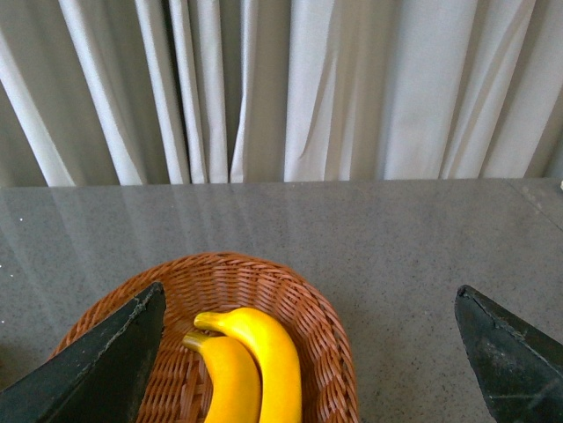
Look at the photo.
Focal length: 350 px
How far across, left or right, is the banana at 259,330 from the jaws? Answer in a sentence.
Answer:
The lateral offset of the banana at 259,330 from the gripper fingertips is 2.9 cm left.
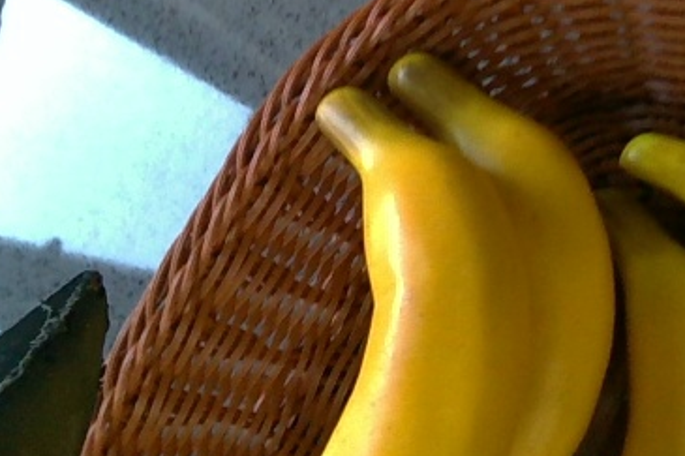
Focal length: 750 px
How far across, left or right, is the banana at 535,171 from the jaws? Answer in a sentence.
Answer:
The lateral offset of the banana at 535,171 from the gripper fingertips is 3.9 cm right.
